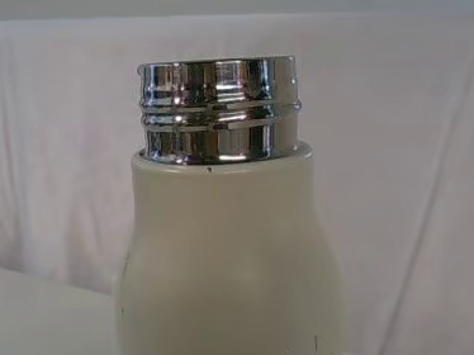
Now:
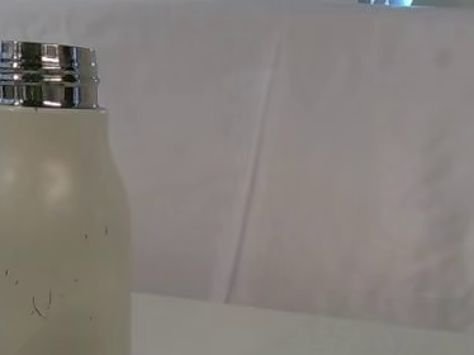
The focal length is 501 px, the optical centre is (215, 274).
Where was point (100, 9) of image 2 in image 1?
[261, 30]
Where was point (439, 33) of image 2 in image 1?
out of view
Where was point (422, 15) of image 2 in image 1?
out of view
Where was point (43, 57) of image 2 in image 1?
moved
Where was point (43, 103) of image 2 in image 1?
moved
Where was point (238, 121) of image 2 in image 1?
[413, 154]
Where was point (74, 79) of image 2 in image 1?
moved
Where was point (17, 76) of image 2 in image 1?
moved
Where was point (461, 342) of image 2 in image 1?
out of view
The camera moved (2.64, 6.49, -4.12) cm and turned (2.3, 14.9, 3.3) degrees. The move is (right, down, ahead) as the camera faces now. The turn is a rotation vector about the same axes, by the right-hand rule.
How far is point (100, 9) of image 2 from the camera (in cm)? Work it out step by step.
In image 1: (261, 30)
Lens distortion: small
Corrected for the turn = (261, 30) rotated by (-2.3, -14.9, -3.3) degrees = (117, 53)
Parallax in y = 53 − 9 = 44 px
Pixels from centre = 53 − 274 = -221 px
Depth = (focal length × move down − pixels from centre × move ahead) ÷ parallax = (501 × 6.49 − (-221) × (-4.12)) ÷ 44 = (3251.49 − 910.52) ÷ 44 = 2340.97 ÷ 44 = 53.2 cm
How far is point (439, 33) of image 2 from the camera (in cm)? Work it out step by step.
In image 1: out of view, so can't triangulate
Depth ≈ 47.9 cm
